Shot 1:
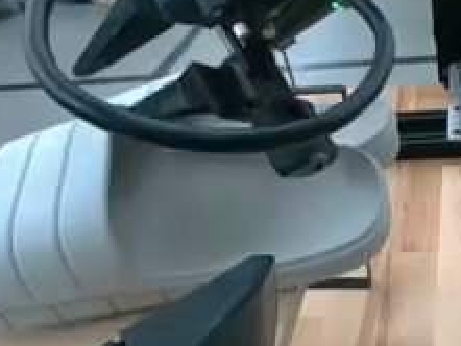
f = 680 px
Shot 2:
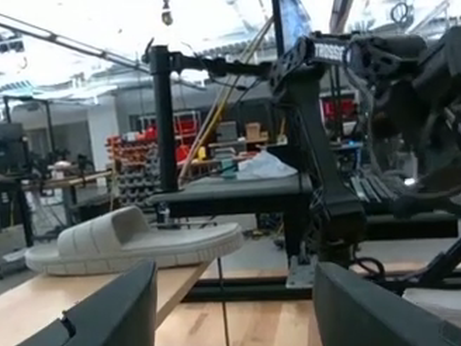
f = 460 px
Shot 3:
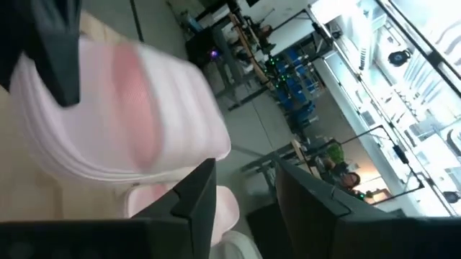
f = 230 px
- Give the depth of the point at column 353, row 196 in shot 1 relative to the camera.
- About 342 mm
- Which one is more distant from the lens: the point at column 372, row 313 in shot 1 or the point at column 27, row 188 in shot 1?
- The point at column 372, row 313 in shot 1
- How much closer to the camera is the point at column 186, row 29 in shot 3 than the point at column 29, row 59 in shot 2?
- 1239 mm
